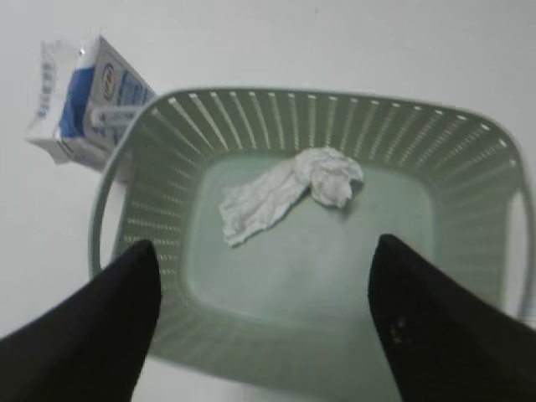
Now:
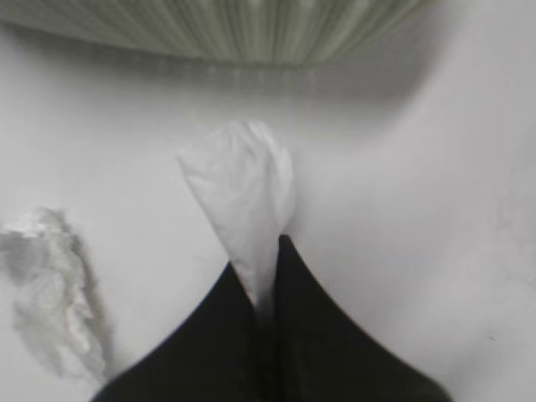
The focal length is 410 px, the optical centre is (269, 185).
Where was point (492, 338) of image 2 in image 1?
out of view
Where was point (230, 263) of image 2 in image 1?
on the gripper
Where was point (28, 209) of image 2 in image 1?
out of view
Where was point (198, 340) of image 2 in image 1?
on the gripper
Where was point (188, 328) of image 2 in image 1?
on the gripper
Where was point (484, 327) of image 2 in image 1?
out of view
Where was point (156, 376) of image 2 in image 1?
on the gripper
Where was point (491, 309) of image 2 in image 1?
out of view
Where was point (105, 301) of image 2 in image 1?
out of view
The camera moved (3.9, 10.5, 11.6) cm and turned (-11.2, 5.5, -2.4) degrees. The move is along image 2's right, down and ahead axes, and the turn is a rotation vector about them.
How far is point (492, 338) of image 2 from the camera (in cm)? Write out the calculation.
Match in image 1: out of view, so can't triangulate
Depth ~ 16.5 cm
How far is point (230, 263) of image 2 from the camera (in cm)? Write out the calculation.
Match in image 1: it moves with the camera, so can't triangulate
Depth ~ 10.1 cm
